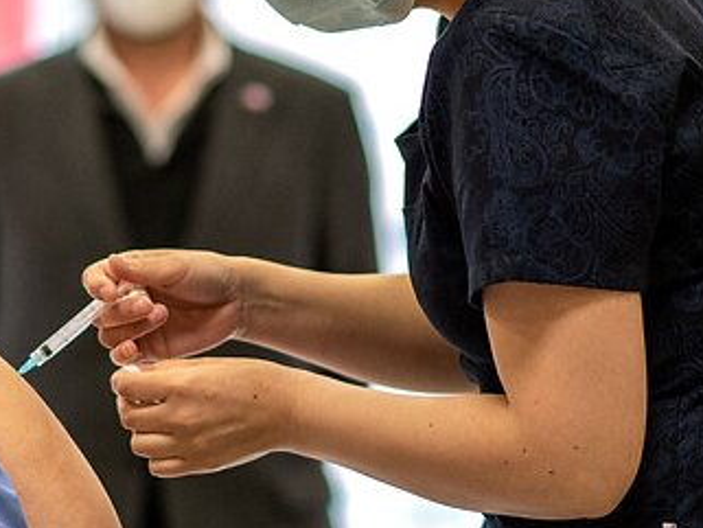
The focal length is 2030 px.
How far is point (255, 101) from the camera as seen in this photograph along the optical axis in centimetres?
320

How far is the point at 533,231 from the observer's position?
1412 mm

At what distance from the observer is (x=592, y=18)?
1445 mm

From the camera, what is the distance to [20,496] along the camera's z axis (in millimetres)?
1667

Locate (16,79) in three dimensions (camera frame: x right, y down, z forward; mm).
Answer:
(-533, -293, 3204)

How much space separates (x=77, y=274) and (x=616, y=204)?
1.72 meters

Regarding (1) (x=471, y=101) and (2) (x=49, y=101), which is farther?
(2) (x=49, y=101)

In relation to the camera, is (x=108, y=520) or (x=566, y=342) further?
(x=108, y=520)

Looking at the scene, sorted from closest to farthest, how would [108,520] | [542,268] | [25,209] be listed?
1. [542,268]
2. [108,520]
3. [25,209]

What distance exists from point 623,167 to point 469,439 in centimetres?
22

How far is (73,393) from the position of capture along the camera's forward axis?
298 centimetres

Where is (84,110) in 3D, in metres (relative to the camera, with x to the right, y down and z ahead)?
(-0.42, -0.24, 3.16)

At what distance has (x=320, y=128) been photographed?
3198 millimetres

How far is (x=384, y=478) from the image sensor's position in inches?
59.1

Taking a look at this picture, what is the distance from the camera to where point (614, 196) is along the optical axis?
1.42m

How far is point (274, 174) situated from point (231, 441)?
165cm

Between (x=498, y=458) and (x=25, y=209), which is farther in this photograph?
(x=25, y=209)

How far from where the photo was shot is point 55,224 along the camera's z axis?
3.07 metres

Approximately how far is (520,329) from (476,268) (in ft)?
0.17

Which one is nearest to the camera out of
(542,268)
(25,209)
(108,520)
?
(542,268)

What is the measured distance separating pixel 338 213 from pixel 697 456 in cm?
173

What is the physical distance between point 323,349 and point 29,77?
1.48 m

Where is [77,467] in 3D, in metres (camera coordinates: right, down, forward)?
(-0.23, 0.17, 1.71)
